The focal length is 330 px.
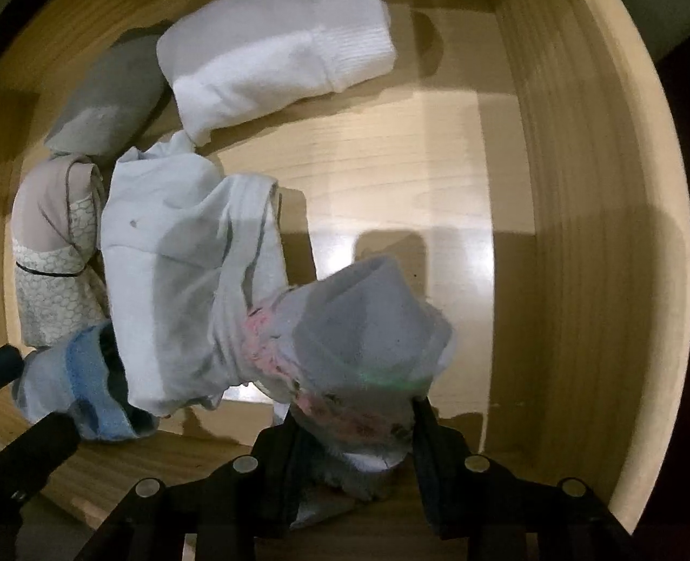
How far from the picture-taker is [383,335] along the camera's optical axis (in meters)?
0.092

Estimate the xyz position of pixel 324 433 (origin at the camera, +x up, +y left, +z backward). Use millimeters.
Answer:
(-44, 6, -90)

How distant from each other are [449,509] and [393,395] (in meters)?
0.037

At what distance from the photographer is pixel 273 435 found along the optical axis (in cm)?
8.4

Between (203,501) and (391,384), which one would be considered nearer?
(203,501)

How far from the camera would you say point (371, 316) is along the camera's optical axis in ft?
0.302

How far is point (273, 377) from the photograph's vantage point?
0.312ft

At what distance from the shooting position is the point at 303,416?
0.089m

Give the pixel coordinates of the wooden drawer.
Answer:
[550,220]

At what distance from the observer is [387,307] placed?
0.092 meters

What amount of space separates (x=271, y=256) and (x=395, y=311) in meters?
0.058

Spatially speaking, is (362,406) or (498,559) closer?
(498,559)

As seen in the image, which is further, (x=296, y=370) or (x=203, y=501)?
(x=296, y=370)

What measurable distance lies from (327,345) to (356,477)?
4.4 cm

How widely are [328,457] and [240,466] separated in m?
0.032

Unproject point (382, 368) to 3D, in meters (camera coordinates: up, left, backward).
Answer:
(-0.024, -0.010, -0.090)

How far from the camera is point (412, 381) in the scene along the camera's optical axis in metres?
0.091

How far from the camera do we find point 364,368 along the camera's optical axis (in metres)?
0.090
